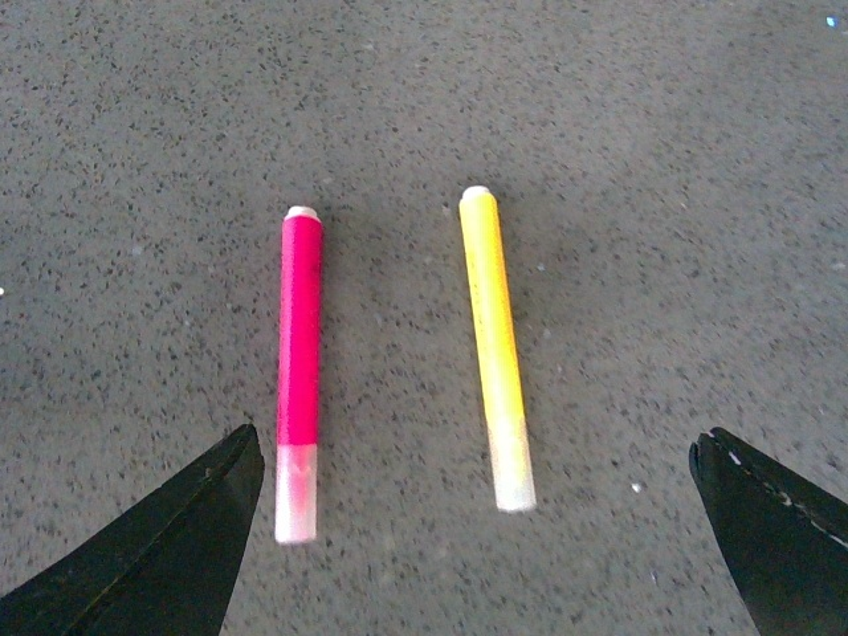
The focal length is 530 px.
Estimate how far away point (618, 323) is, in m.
0.22
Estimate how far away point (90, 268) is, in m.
0.22
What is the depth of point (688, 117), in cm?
24.0
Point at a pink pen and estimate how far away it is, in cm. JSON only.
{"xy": [301, 225], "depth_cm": 21.1}
